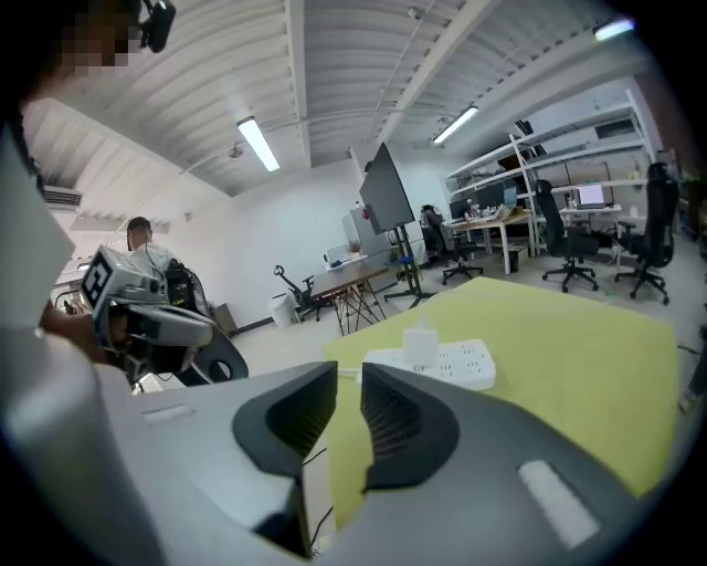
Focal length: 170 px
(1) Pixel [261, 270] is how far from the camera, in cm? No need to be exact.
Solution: 303 centimetres
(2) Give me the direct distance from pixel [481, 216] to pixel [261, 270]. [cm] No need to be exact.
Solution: 419 centimetres
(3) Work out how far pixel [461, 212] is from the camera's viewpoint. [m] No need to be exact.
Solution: 3.09 metres
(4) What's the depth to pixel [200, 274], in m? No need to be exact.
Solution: 2.81 metres
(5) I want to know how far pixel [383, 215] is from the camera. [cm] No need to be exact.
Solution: 180 centimetres
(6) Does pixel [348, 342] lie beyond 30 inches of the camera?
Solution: No
